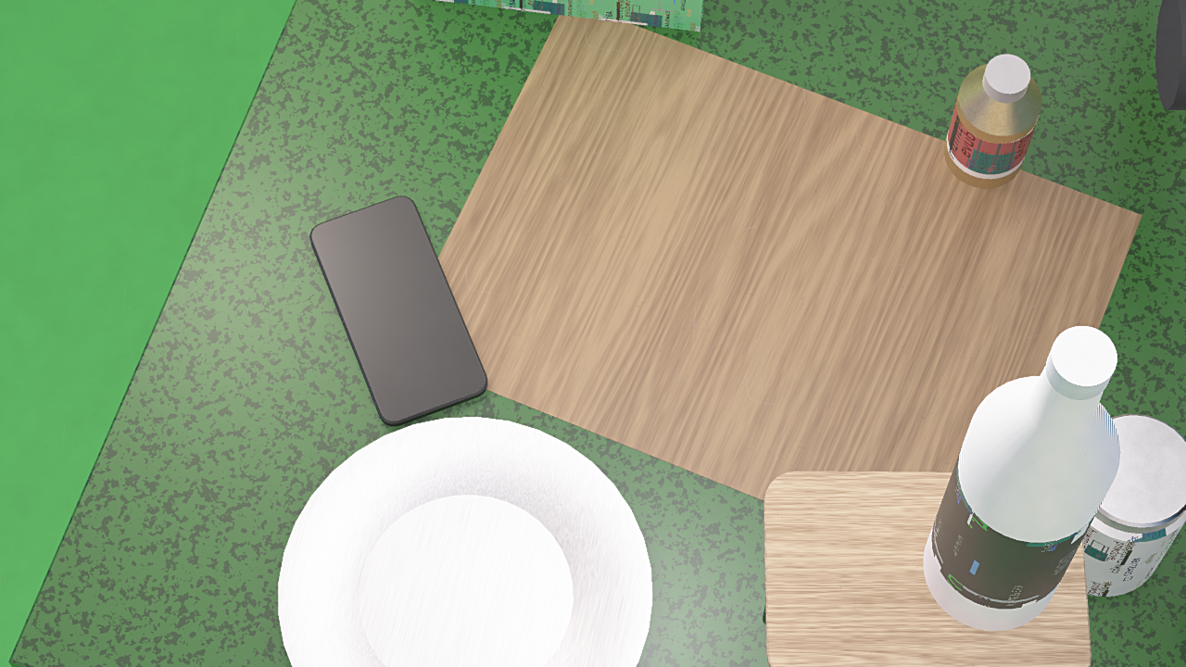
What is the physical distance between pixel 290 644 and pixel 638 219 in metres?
0.385

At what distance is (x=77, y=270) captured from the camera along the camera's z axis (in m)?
2.801

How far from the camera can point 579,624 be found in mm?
1726

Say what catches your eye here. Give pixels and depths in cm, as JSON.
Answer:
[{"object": "bottle", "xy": [1026, 487], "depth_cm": 130.0}]

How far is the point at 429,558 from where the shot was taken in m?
1.746

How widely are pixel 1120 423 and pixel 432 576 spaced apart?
1.486 feet

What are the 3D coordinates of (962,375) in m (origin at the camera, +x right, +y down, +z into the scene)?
(0.250, 0.029, 1.804)

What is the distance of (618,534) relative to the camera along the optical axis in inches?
68.69

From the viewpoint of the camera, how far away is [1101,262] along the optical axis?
6.031 feet

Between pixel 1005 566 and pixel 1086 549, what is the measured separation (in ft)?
1.013

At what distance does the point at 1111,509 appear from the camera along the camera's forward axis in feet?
5.330

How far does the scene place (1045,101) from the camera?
188.9cm

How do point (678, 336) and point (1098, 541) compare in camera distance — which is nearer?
point (1098, 541)

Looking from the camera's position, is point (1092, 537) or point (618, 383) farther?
point (618, 383)

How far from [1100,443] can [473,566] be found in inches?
22.24

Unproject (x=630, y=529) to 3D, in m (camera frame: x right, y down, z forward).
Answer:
(0.025, 0.128, 1.745)

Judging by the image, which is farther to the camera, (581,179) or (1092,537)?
(581,179)

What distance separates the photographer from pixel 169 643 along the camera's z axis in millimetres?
1726
